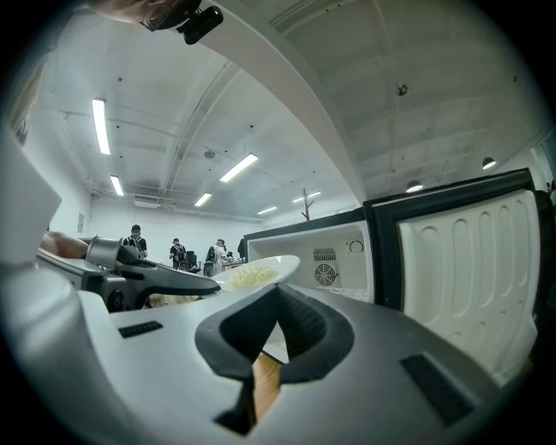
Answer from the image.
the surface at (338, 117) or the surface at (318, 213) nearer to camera The surface at (338, 117) is closer.
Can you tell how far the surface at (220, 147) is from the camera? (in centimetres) Depth: 276 centimetres.
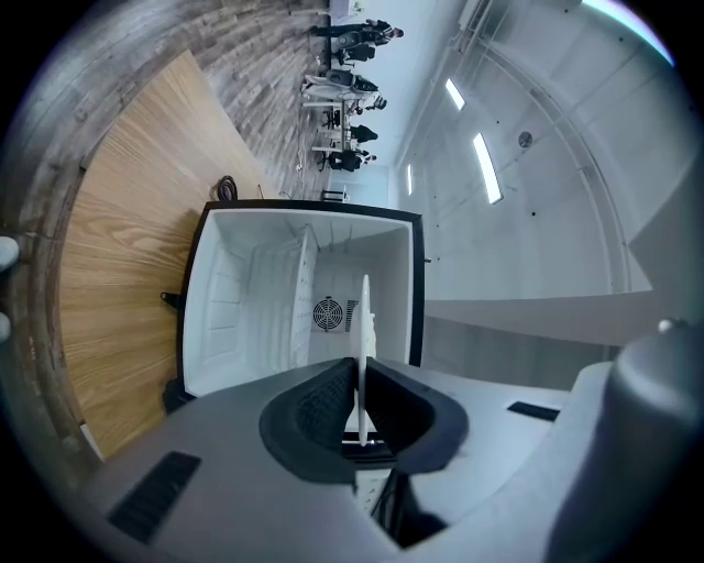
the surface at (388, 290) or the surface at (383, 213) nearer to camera The surface at (383, 213) is closer.
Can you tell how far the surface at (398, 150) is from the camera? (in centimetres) Depth: 454 centimetres.
